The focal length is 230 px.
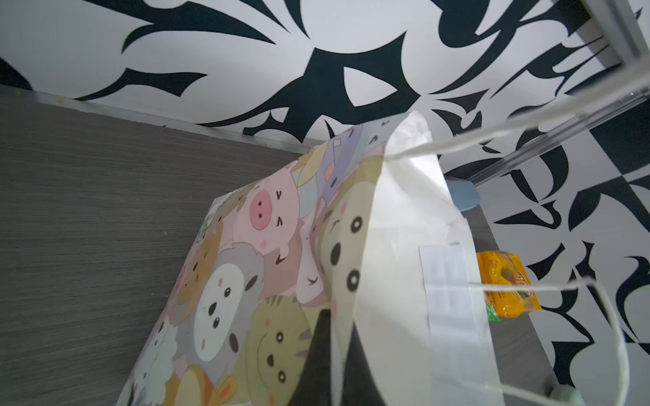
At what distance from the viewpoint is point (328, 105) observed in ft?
1.385

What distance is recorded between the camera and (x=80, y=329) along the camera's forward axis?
0.729 feet

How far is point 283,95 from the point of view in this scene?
385 millimetres

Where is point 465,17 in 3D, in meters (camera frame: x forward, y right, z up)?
(0.331, 0.194, 0.242)

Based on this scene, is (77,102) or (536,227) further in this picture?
(536,227)

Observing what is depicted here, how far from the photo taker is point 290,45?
1.050 feet

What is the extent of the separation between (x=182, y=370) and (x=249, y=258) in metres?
0.078

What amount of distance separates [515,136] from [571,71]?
7.68 inches

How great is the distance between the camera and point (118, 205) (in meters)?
0.278

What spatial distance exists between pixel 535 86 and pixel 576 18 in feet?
0.442

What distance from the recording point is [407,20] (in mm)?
320

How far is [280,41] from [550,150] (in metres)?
0.780

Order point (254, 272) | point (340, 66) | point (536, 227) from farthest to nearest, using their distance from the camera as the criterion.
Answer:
point (536, 227)
point (340, 66)
point (254, 272)

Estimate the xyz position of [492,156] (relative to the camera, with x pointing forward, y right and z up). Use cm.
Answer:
(70.5, 49.7, 11.0)

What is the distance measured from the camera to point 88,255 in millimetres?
247

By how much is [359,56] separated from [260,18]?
0.148 m

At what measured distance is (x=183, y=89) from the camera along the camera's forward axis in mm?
341

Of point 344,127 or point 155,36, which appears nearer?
point 155,36

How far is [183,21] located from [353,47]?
8.77 inches

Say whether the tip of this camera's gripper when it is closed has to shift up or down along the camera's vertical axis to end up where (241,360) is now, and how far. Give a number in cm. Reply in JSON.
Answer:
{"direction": "down", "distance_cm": 3.0}

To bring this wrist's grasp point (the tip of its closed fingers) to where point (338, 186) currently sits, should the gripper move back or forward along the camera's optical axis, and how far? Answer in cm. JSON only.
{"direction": "forward", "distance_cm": 2.5}

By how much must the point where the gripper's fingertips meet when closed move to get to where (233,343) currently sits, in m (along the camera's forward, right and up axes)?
(0.033, -0.055, -0.028)

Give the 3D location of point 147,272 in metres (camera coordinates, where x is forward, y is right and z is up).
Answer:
(0.265, -0.217, -0.085)

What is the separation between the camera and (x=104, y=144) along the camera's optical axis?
0.298 m

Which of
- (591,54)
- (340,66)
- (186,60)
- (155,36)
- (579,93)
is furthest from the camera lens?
(579,93)

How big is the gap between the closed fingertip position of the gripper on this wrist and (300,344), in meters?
0.018

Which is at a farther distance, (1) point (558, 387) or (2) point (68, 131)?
(1) point (558, 387)
